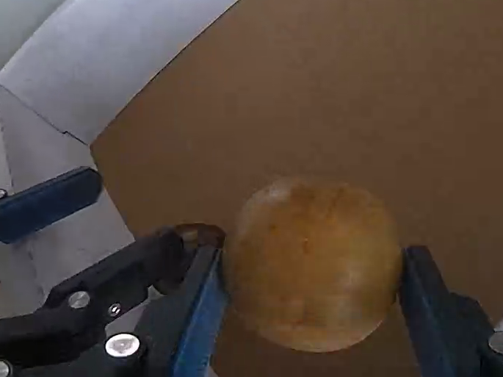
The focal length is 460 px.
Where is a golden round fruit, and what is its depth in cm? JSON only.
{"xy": [313, 273], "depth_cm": 9.5}
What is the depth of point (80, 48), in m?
0.27
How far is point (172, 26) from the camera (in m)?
0.30
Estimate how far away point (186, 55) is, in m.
0.30
